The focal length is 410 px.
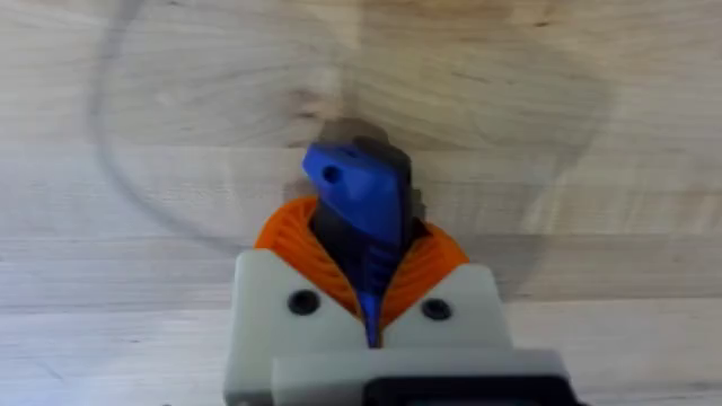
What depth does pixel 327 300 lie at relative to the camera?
144mm

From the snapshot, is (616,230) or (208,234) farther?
(616,230)

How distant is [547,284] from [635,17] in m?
0.14

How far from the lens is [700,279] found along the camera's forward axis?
0.816 feet

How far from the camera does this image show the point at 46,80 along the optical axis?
16.2 cm

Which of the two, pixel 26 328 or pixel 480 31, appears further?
pixel 26 328

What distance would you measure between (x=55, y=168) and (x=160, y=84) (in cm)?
6.2

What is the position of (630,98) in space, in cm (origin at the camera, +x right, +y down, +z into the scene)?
(12.2, -4.6, 19.1)

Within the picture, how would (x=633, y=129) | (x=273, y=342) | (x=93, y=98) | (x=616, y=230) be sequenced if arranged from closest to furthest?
(x=273, y=342)
(x=93, y=98)
(x=633, y=129)
(x=616, y=230)

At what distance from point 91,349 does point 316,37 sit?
0.673 ft

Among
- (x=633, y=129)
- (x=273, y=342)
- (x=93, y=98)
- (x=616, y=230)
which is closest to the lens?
(x=273, y=342)

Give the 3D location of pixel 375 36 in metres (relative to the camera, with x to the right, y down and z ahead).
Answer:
(0.004, -0.065, 0.167)

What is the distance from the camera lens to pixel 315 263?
166 millimetres

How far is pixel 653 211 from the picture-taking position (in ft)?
0.73

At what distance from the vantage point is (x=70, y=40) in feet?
0.51

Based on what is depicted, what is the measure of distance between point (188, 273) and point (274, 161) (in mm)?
77

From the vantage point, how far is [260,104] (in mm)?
175

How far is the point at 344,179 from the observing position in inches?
6.44

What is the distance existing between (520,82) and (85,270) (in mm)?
225

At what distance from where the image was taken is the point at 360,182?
16.3 cm

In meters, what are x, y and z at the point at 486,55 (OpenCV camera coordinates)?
(0.051, -0.060, 0.175)

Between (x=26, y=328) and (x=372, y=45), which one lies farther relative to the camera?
(x=26, y=328)

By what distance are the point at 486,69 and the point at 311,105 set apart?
0.253ft
